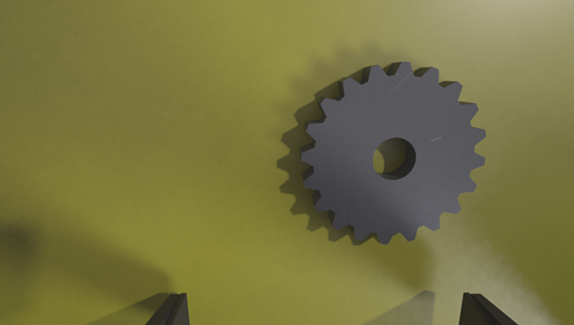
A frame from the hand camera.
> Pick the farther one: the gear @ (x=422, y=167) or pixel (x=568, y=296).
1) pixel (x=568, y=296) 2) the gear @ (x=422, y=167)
1)
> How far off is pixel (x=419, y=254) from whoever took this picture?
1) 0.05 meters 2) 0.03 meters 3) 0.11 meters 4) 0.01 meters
3)
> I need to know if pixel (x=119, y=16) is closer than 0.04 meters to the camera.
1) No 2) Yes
1)
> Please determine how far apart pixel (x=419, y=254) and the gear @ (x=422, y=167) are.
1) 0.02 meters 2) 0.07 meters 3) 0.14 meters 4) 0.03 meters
4)
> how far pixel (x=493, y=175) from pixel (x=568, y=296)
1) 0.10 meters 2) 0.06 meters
2)
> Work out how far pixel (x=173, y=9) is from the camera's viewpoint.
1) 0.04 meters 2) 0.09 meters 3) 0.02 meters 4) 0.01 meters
2)
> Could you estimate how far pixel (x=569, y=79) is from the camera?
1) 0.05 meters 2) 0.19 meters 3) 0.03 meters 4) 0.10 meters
4)
